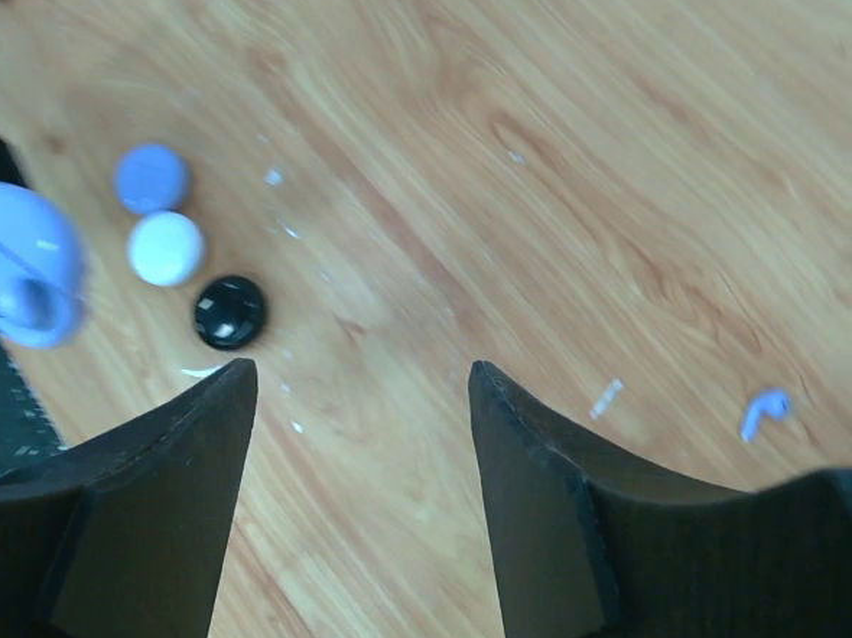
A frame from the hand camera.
**For alignment with the lavender earbud at (773, 403), what lateral step should the arm take?**
right: 220 millimeters

**With 100 millimeters more along my pointing direction, would I still be short of the lavender earbud at (773, 403)? Write 1 for yes and 0 for no.**
0

